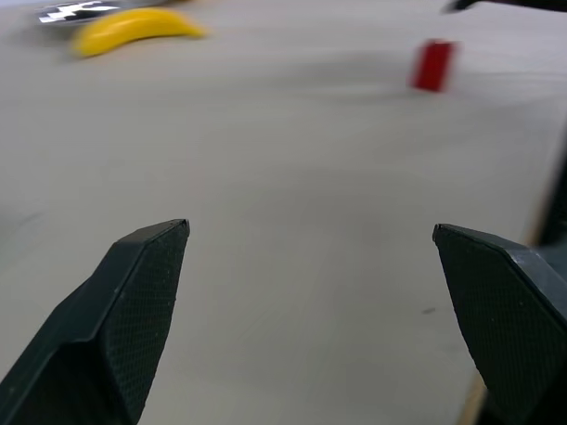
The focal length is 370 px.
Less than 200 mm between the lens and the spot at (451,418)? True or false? True.
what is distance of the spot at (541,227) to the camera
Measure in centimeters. 20.1 cm.
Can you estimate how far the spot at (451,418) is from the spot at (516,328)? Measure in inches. 2.6 in.
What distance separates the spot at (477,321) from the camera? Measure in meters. 0.079 m.
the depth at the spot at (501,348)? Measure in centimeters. 7.0 cm.
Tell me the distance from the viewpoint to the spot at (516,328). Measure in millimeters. 67 mm.
